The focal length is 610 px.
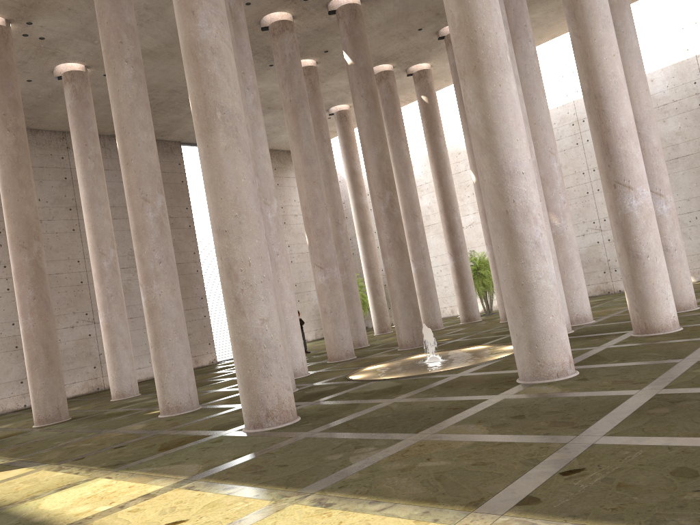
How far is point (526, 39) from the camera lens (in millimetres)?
15817

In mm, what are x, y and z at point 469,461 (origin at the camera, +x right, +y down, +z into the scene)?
(1074, 1777, 5425)

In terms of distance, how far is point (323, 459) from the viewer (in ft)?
21.2

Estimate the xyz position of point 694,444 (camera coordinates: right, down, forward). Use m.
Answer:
(2.70, 1.43, 4.76)

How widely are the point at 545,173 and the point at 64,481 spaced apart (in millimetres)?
12755

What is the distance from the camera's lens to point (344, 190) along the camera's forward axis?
113 ft

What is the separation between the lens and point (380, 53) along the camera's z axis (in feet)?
73.9

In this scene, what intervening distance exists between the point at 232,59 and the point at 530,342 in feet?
20.3

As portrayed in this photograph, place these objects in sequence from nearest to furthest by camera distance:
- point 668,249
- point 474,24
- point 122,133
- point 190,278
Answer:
point 474,24, point 122,133, point 668,249, point 190,278

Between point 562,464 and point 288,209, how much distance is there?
28.6m

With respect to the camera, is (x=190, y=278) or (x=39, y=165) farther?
(x=190, y=278)

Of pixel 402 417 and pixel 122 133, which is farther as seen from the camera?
pixel 122 133

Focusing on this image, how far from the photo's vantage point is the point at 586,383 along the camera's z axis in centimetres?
791

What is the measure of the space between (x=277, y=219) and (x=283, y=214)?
55.9 feet

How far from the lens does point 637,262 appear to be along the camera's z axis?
443 inches

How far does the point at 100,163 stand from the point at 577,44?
1428 centimetres

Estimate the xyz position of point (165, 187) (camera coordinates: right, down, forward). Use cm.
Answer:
(-834, -339, 2745)

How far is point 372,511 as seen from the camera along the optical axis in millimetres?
4593

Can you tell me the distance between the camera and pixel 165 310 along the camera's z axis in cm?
1245

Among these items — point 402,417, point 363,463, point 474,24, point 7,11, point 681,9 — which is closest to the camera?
point 363,463

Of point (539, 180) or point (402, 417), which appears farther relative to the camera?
point (539, 180)

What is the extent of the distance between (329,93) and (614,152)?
1637 cm

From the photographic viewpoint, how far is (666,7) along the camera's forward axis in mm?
22833
